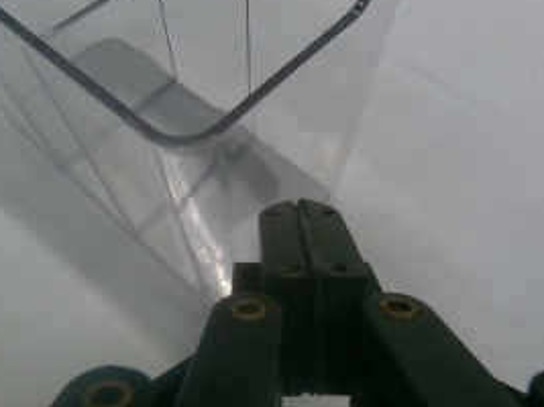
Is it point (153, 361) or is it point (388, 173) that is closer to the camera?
point (153, 361)

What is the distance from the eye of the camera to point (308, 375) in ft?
0.254

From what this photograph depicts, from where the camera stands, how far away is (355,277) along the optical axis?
78mm

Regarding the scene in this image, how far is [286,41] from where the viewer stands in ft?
0.655

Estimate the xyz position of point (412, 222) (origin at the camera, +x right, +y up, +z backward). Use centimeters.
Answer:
(4.8, -0.7, -15.5)

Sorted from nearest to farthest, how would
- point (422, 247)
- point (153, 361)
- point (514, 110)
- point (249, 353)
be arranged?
point (249, 353), point (153, 361), point (422, 247), point (514, 110)

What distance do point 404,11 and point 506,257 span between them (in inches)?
4.96

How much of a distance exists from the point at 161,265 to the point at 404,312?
9.3cm

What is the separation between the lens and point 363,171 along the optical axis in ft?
0.541

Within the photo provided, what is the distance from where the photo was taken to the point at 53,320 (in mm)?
134

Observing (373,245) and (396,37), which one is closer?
(373,245)

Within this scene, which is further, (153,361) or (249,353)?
(153,361)

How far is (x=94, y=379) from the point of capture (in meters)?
0.057

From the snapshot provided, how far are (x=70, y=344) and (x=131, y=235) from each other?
39mm

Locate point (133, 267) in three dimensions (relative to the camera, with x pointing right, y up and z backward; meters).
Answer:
(-0.046, -0.021, -0.144)

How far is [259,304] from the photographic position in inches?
2.86

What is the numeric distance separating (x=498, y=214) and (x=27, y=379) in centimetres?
16.1

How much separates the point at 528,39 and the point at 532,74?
0.072 feet

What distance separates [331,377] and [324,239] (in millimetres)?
27

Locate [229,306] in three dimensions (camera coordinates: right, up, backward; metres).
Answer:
(-0.007, -0.017, -0.072)

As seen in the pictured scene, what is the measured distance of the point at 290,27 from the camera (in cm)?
20.5

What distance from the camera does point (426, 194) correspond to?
0.528 feet

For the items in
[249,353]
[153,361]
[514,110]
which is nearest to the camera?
[249,353]
